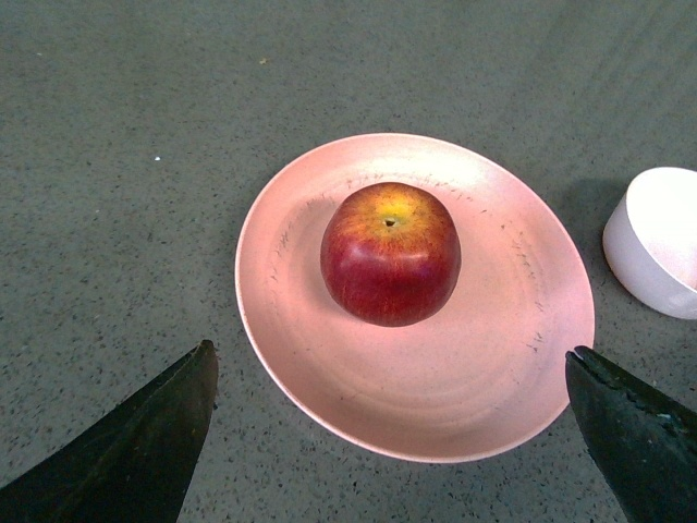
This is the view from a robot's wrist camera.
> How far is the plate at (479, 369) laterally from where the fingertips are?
right by 70 mm
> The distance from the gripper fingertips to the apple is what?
about 115 mm
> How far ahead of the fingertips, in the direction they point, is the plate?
about 116 mm
